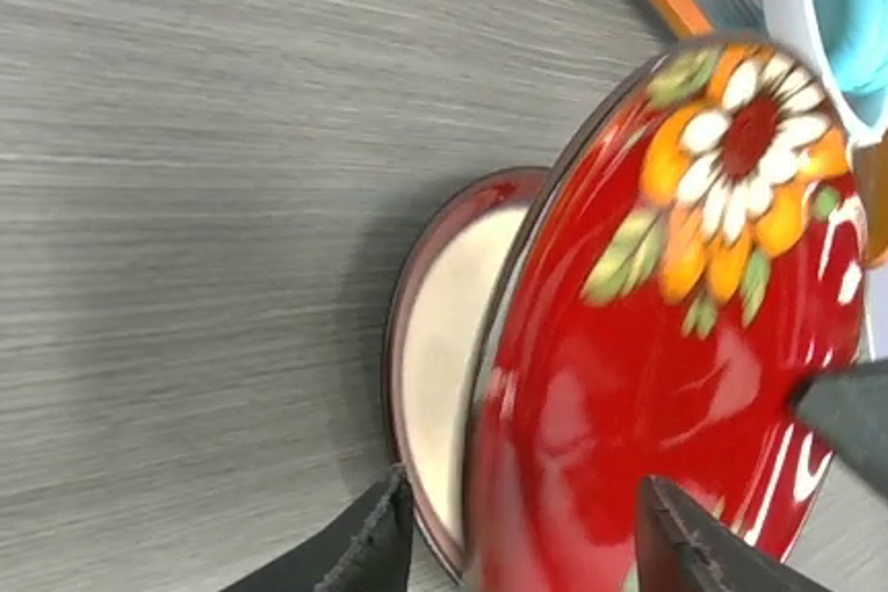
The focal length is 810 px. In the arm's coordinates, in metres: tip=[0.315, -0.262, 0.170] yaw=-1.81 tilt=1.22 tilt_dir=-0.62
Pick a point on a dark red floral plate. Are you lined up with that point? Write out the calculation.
Dark red floral plate: pixel (681, 280)
Where the gripper would land if lowered straight down: (530, 491)
Offset right in the image ≈ 0.041 m
Offset up in the image ≈ 0.049 m
Image right, in the arm's axes = (cos(yaw), sin(yaw)) = (cos(-1.81), sin(-1.81)) = (-0.237, -0.972)
Image up, in the arm's axes = (-sin(yaw), cos(yaw)) = (0.972, -0.237)
Move = offset right · image right + offset up · image up = 0.041 · (-0.237, -0.972) + 0.049 · (0.972, -0.237) = (0.038, -0.051) m
Goal = tip + move = (0.315, -0.262) + (0.038, -0.051) = (0.353, -0.313) m
Length of the move = √(0.038² + (-0.051)²) = 0.064 m
Lined up (within 0.02 m)? 0.064 ≥ 0.02, so no
